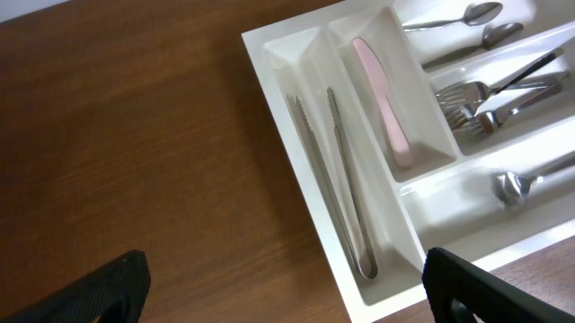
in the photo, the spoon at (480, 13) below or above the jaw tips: Above
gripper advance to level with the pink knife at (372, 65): 31.8cm
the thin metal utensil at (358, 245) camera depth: 34.0cm
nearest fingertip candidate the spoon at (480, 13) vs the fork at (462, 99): The fork
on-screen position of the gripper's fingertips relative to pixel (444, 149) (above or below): Below
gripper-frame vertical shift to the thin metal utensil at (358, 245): Down 16.5cm
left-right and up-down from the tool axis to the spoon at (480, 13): Right 25.5cm and up 8.1cm
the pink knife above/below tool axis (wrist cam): Up 1.9cm
